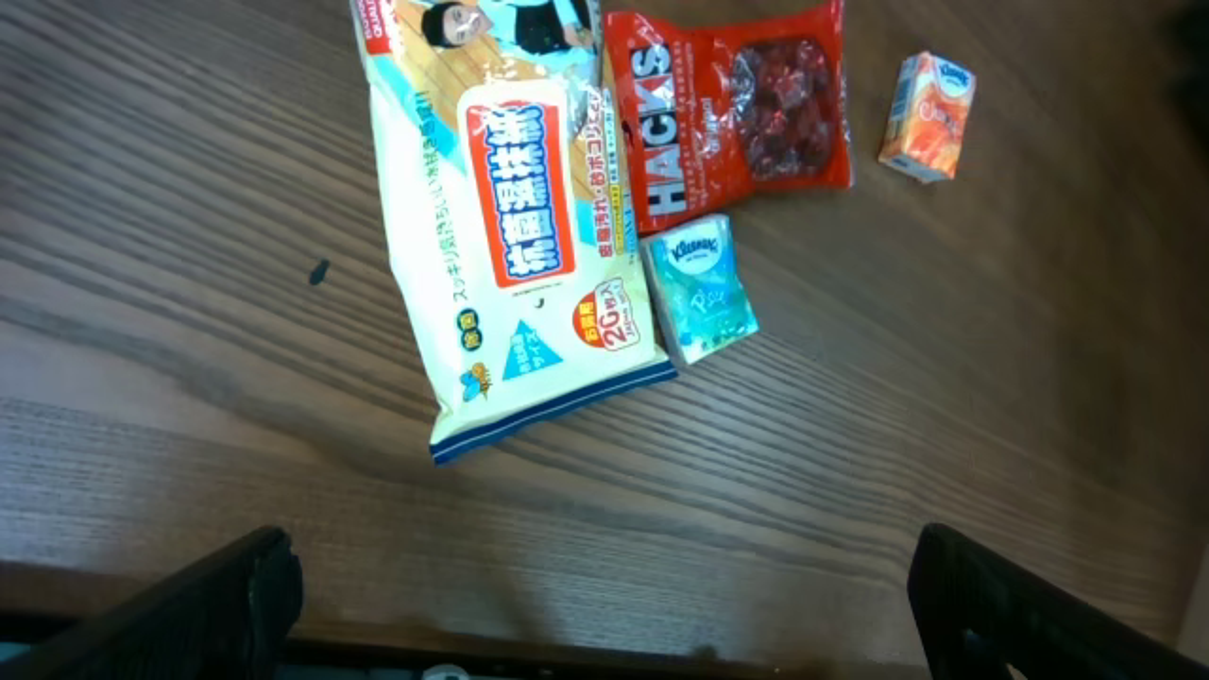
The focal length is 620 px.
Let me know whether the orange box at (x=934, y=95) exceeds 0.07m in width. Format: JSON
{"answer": false}
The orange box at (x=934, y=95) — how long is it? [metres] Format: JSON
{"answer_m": 0.077}
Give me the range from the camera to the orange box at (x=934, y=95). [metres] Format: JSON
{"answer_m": 0.410}
